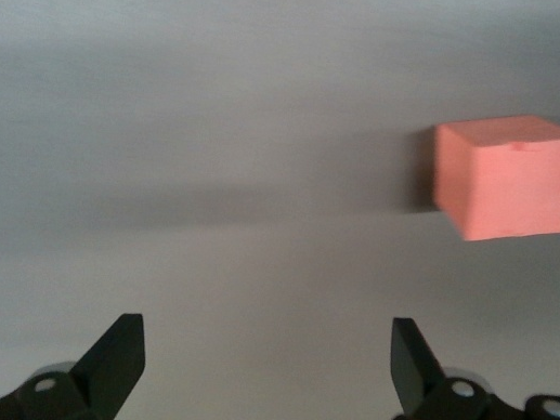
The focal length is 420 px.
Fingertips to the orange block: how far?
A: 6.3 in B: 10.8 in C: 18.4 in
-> A
